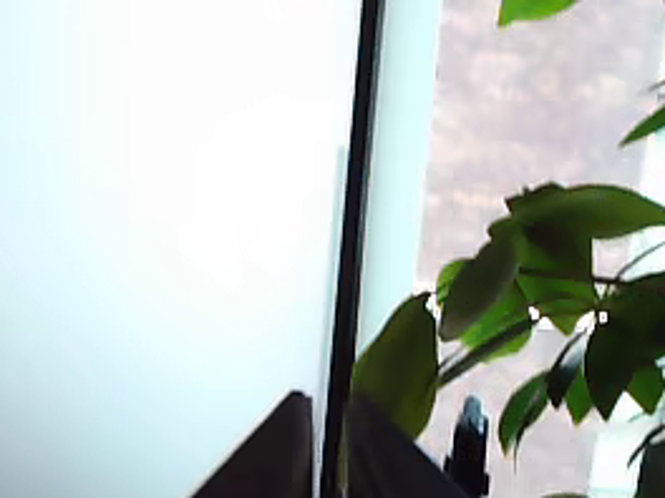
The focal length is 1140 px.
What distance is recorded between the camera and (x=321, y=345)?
1.316 ft

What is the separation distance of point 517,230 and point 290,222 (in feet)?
0.289

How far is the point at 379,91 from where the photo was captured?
0.382 m

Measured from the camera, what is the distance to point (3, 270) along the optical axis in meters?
0.421

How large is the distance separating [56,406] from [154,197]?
9.5 cm

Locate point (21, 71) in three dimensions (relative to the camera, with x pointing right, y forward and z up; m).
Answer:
(-0.109, 0.395, 0.062)

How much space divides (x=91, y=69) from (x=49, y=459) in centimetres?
15.5

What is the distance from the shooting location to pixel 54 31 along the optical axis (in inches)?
15.23

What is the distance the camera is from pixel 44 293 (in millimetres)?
420

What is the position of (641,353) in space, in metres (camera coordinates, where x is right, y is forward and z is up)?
(0.124, 0.467, -0.042)

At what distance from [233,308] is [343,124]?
7.9 centimetres

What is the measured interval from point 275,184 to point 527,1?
14.6 cm

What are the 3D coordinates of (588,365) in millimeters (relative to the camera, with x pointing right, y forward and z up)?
(105, 480, -48)

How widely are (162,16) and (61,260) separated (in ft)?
0.326

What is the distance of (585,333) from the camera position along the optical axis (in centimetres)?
48.2

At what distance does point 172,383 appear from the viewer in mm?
420

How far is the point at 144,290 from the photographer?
16.14 inches

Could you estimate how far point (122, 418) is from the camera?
1.408ft
